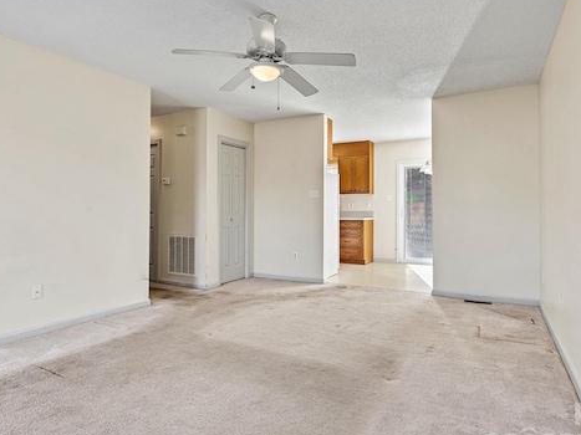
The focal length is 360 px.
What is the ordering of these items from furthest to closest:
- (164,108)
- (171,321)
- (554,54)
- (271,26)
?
(164,108)
(171,321)
(554,54)
(271,26)

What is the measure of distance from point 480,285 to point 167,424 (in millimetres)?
3711

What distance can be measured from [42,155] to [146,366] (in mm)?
2053

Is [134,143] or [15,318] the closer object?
[15,318]

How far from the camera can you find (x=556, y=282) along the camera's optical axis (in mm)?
2815

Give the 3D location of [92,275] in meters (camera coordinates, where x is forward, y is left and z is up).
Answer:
(3.63, 1.92, -0.56)

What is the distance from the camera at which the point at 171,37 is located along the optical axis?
2918mm

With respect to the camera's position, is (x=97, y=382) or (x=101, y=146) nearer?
(x=97, y=382)

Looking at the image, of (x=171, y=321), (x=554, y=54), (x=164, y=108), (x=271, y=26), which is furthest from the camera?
(x=164, y=108)

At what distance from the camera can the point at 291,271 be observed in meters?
5.54

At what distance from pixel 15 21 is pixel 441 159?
14.1ft

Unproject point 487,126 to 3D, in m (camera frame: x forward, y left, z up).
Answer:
(4.12, -2.31, 1.07)

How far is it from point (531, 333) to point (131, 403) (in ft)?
10.1

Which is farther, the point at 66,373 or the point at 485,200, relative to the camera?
the point at 485,200

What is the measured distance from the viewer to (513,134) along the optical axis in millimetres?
3988

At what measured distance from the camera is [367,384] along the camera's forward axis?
87.4 inches

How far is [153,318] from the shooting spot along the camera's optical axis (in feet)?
12.0

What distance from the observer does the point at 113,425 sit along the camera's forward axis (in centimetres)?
184

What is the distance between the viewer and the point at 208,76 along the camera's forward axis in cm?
375

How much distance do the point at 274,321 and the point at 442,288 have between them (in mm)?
2225

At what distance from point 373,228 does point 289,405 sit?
19.2 ft

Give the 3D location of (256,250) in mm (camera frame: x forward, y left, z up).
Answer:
(5824, 520, -524)

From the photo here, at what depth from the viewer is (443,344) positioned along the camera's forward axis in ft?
9.30
